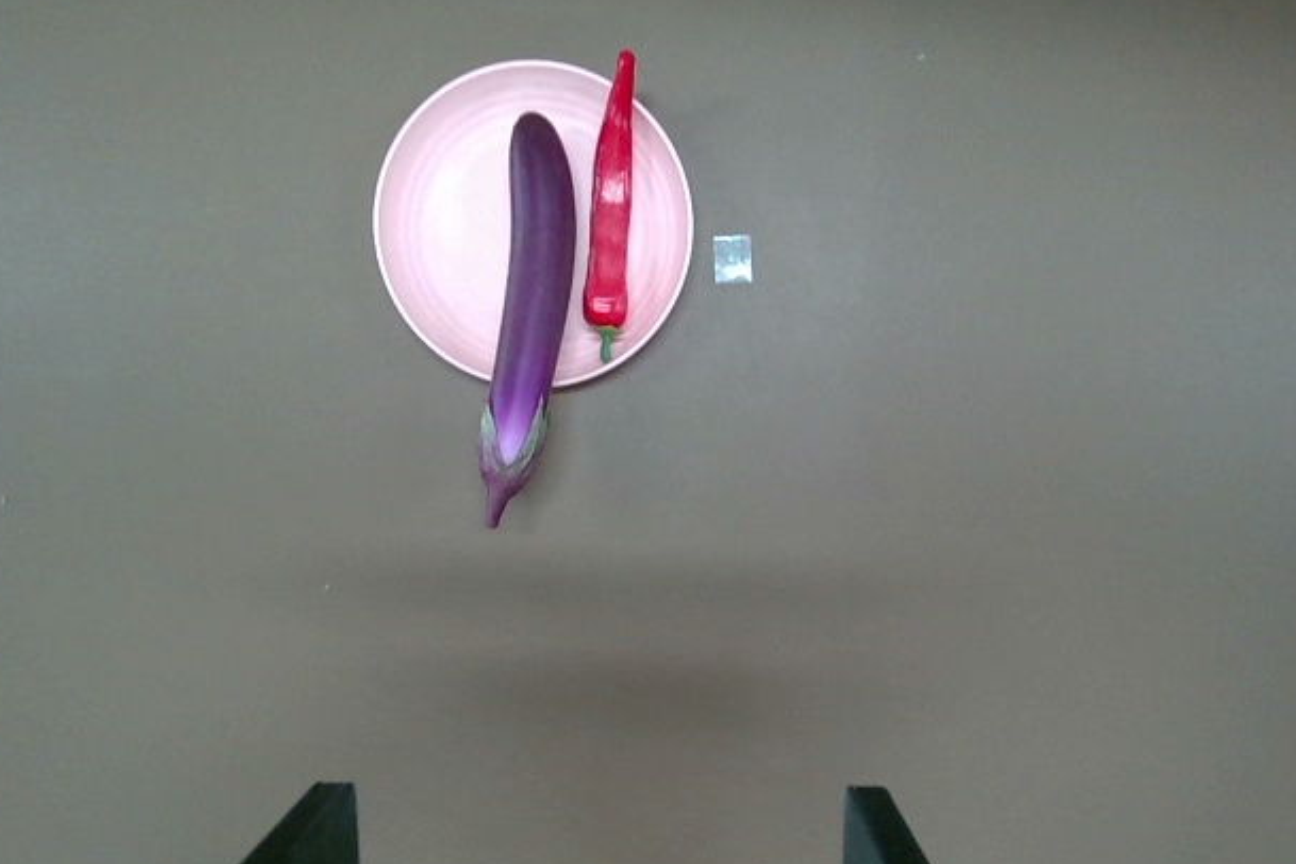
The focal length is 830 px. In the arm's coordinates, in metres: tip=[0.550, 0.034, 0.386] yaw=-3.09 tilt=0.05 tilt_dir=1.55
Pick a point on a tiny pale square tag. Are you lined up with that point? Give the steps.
Tiny pale square tag: at (733, 260)
Going straight down, the gripper lands at: (643, 502)
Offset right in the image ≈ 0.062 m
Offset up in the image ≈ 0.158 m
Image right, in the arm's axes = (cos(yaw), sin(yaw)) = (cos(-3.09), sin(-3.09)) = (-0.999, -0.052)
Image up, in the arm's axes = (-sin(yaw), cos(yaw)) = (0.052, -0.999)
Move = offset right × image right + offset up × image up = 0.062 × (-0.999, -0.052) + 0.158 × (0.052, -0.999) = (-0.054, -0.161) m
New position = tip + move = (0.550, 0.034) + (-0.054, -0.161) = (0.496, -0.127) m
Distance to move = √((-0.054)² + (-0.161)²) = 0.170 m
Lined up (within 0.02 m)? 0.170 ≥ 0.02, so no
